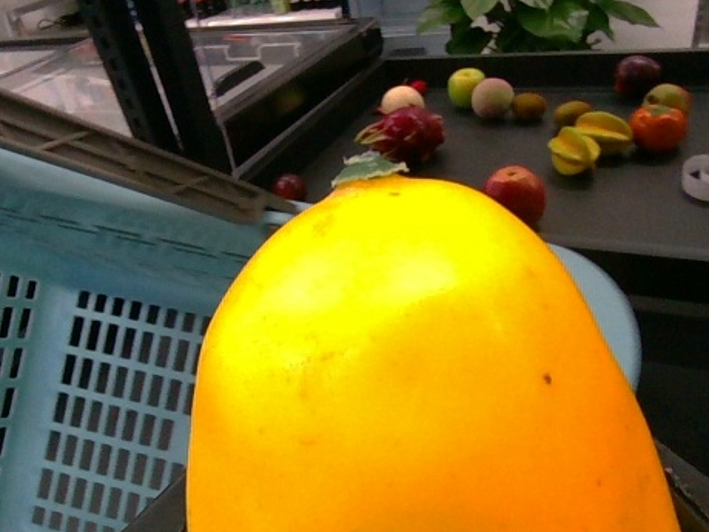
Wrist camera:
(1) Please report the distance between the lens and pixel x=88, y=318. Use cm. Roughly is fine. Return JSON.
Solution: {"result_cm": 43}
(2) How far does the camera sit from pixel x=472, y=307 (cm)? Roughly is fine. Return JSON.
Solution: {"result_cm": 7}
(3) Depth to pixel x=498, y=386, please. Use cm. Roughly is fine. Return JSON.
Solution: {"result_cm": 6}
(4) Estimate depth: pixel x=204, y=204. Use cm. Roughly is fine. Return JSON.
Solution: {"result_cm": 21}
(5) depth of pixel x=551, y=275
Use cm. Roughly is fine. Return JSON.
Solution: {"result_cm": 7}
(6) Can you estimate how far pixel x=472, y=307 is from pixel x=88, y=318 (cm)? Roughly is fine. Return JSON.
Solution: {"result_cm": 42}
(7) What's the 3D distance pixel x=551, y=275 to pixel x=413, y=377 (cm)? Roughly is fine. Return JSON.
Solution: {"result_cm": 2}
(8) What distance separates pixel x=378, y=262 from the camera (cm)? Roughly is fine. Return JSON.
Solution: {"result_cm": 7}
